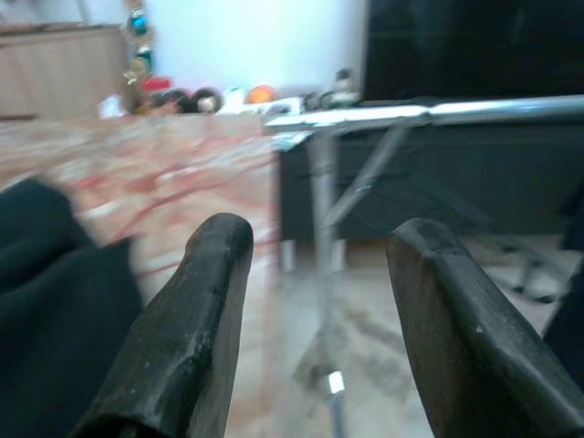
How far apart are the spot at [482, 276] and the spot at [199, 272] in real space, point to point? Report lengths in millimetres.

54 mm

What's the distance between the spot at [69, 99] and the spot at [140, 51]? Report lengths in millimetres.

397 mm

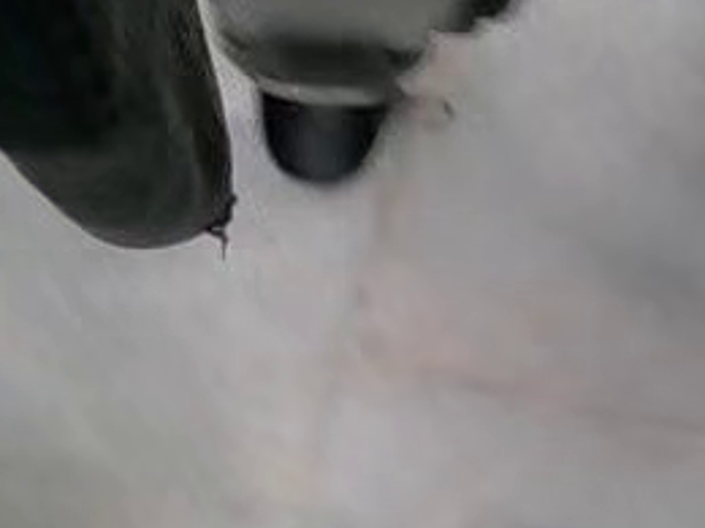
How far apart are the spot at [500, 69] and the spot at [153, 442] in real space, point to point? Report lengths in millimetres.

279 mm

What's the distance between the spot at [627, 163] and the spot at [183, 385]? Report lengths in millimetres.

273 mm

